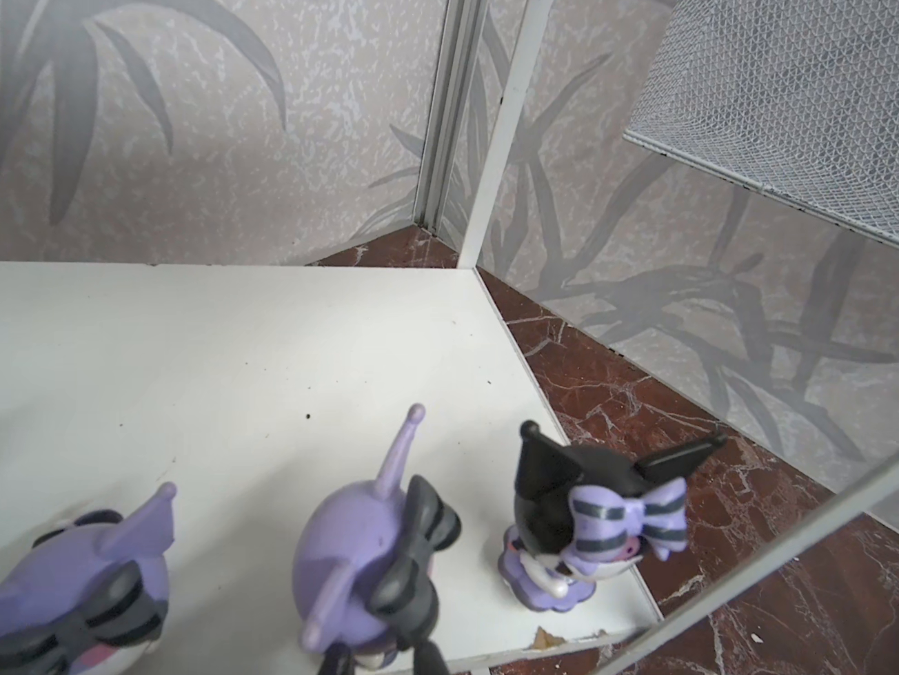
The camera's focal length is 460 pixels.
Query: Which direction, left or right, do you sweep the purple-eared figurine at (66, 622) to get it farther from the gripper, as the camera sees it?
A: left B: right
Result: A
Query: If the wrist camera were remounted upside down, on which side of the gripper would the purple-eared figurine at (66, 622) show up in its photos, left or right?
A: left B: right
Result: B
